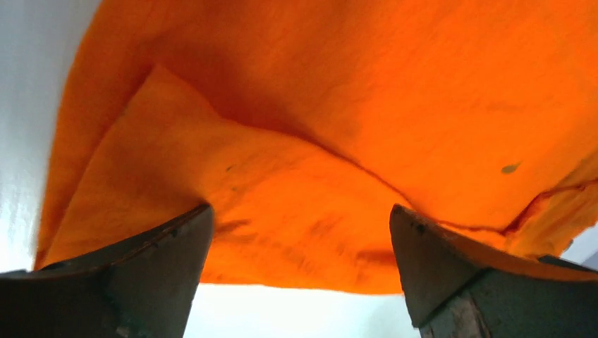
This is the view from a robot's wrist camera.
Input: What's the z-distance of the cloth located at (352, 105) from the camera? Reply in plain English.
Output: About 0.148 metres.
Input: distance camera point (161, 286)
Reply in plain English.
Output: It's 0.100 metres away.
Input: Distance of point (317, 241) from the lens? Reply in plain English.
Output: Estimated at 0.206 metres.
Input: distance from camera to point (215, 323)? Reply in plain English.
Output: 0.224 metres or so.
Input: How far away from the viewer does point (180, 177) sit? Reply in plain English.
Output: Somewhere near 0.134 metres.
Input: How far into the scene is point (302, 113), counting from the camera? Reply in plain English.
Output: Point (302, 113) sits about 0.140 metres away.
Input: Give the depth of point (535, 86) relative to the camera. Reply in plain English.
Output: Its depth is about 0.192 metres.
